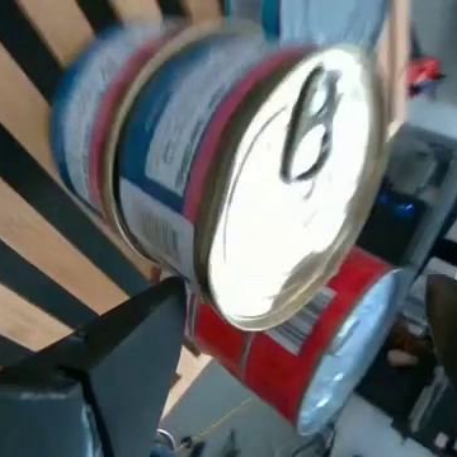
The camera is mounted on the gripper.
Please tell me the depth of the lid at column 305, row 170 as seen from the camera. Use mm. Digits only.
119

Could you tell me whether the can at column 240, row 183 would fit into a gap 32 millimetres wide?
No

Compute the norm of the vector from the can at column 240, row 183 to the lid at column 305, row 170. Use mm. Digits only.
27

